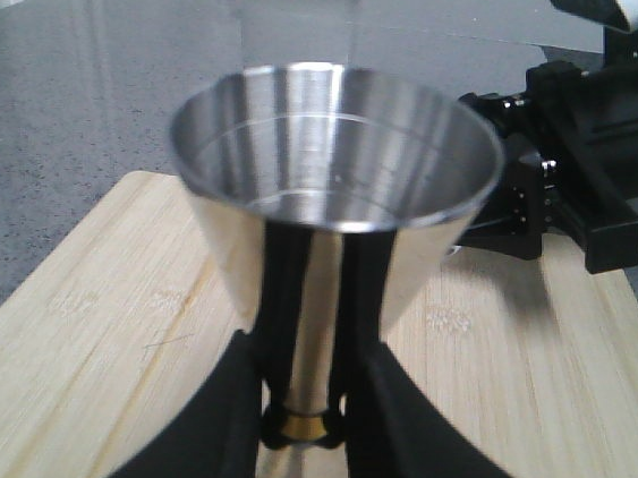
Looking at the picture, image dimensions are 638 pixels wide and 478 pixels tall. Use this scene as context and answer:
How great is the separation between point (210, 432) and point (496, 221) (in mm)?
200

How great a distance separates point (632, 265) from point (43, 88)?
1.467 ft

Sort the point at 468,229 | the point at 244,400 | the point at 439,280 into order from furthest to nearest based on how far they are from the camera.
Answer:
the point at 439,280 > the point at 468,229 > the point at 244,400

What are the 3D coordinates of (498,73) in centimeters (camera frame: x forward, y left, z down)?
(59.1, -19.0, -17.6)

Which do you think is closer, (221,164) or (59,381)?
(221,164)

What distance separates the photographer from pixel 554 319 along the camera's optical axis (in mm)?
256

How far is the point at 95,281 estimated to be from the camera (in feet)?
0.825

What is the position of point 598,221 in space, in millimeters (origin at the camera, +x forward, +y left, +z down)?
(209, -103, -7)

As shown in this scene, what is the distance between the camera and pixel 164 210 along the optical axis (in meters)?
0.302

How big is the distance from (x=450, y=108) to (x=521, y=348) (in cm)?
17.1

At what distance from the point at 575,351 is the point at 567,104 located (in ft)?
0.350

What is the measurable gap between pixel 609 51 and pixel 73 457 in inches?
11.19

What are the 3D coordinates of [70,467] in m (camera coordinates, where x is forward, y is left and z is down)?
(0.182, 0.079, 0.072)

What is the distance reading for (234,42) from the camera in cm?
60.3

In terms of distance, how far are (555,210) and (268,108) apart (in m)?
0.171

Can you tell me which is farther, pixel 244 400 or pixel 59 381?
pixel 59 381

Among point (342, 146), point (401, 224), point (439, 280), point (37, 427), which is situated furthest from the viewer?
point (439, 280)

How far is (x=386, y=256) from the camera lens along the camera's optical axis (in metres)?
0.069

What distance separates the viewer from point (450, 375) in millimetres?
225

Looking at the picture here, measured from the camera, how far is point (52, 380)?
0.207m

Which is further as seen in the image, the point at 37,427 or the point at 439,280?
the point at 439,280

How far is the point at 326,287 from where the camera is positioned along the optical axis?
72 mm

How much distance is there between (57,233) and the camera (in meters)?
0.306
